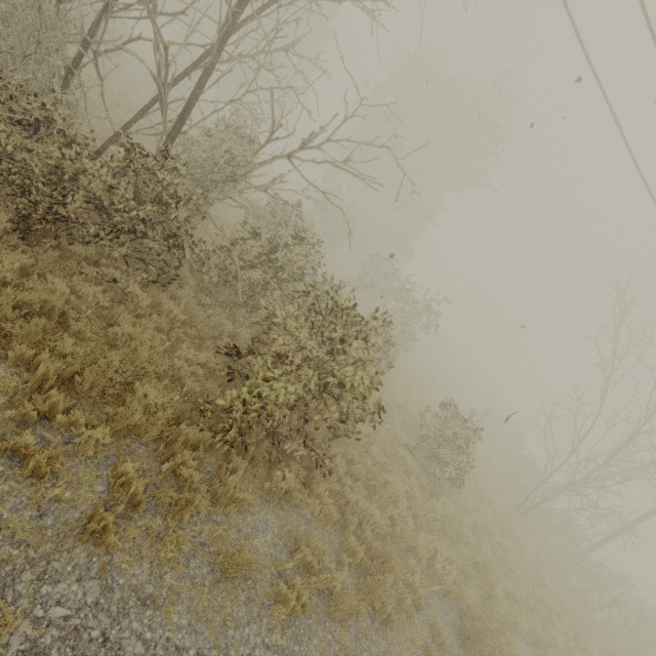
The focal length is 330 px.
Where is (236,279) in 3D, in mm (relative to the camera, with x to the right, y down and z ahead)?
(-2491, -1322, 8906)

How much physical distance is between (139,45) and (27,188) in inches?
1305

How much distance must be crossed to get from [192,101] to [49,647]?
24.6 feet

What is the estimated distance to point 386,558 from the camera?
19.2 ft

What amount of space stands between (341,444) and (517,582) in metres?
7.16

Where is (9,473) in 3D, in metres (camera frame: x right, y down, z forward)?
(-3.25, 1.48, 3.35)

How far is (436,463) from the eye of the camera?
35.7 feet

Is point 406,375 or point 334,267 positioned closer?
point 406,375

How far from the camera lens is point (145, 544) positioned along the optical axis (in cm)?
376

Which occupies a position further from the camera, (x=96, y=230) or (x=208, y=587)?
(x=96, y=230)

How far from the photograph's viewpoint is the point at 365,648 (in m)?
4.86

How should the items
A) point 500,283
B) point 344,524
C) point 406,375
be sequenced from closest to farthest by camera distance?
point 344,524 < point 406,375 < point 500,283

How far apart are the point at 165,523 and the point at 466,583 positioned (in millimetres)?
7888

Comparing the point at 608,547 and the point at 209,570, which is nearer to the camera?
the point at 209,570

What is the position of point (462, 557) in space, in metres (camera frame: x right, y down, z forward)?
(3.35, 5.69, 8.14)

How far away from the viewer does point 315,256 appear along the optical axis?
9.45 metres

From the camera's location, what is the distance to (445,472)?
34.9 feet

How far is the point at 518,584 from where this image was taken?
30.7ft

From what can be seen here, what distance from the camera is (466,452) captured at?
10.2 meters

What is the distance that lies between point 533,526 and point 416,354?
1085 centimetres

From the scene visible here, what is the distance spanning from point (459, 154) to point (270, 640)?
29.5m

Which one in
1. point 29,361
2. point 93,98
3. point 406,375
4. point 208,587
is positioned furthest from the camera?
point 406,375
